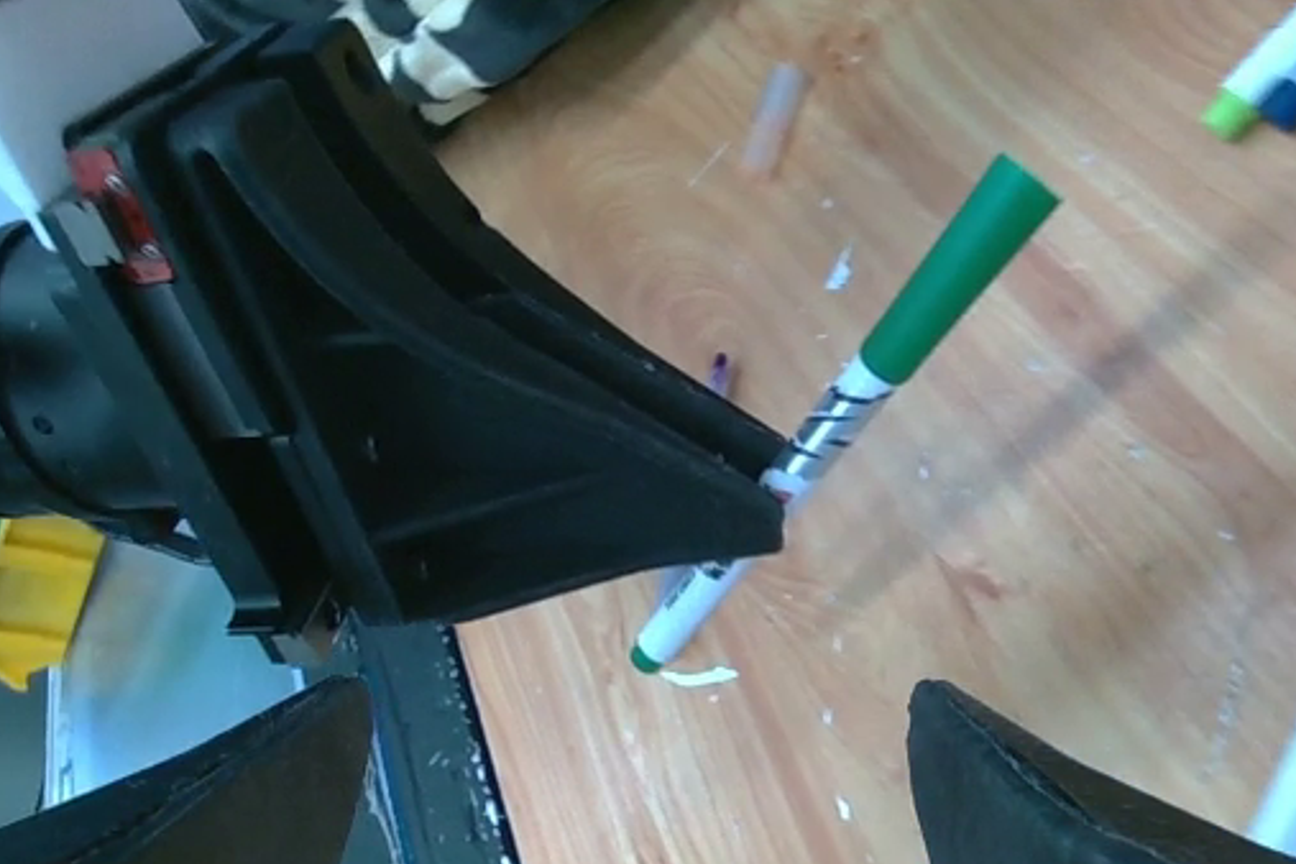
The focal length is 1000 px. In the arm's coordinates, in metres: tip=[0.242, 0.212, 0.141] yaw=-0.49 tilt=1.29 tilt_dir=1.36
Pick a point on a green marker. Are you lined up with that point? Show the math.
Green marker: at (1005, 208)
Spot straight below the gripper: (1029, 777)
Error right in the picture: about 0.056 m (as if seen from straight overhead; perspective puts the point's pixel left of the landing spot)
Error up in the picture: about 0.072 m
Picture right, in the arm's axes = (cos(yaw), sin(yaw)) = (cos(-0.49), sin(-0.49)) = (0.882, -0.471)
Picture up, in the arm's axes = (-sin(yaw), cos(yaw)) = (0.471, 0.882)
Move = error right * picture right + error up * picture up = 0.056 * (0.882, -0.471) + 0.072 * (0.471, 0.882) = (0.083, 0.037) m
Target = tip + move = (0.242, 0.212) + (0.083, 0.037) = (0.325, 0.249) m
Length of the move = sqrt(0.083^2 + 0.037^2) = 0.091 m
Lined up (within 0.02 m)? 0.091 >= 0.02, so no
